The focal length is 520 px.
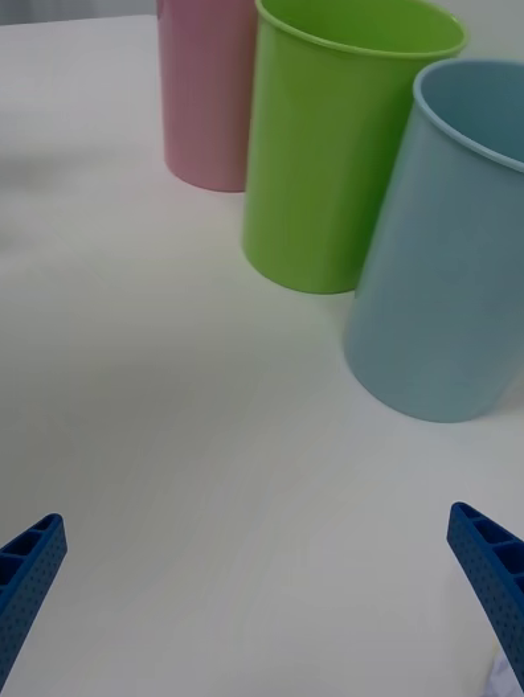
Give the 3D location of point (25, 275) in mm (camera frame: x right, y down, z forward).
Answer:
(-223, -68, 490)

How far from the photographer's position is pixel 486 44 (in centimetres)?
50.7

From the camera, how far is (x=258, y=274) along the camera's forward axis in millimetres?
531

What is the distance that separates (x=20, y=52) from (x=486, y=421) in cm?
85.8

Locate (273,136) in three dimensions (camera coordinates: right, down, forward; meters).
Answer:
(0.009, -0.172, 0.432)

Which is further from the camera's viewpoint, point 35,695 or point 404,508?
point 404,508

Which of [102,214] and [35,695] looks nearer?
[35,695]

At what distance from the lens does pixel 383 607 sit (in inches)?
12.78

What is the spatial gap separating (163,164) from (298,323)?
30.1 centimetres

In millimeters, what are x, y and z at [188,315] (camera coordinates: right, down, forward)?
(-67, -30, 480)

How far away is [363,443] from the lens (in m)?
0.41

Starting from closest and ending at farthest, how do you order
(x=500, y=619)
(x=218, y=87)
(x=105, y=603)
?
(x=500, y=619)
(x=105, y=603)
(x=218, y=87)

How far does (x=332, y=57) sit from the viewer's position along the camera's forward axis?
0.36 metres

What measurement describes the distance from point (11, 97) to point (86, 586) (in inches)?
26.76

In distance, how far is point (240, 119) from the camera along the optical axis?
559mm

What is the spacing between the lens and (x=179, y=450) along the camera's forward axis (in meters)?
0.39

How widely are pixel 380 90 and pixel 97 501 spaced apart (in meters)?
0.35

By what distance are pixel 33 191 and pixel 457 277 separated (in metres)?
0.47

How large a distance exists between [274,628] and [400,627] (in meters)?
0.08

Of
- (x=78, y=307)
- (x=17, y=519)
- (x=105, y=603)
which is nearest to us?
(x=105, y=603)

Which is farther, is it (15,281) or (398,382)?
(15,281)

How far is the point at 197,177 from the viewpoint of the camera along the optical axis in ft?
2.03

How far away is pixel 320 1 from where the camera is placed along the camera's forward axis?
0.47m
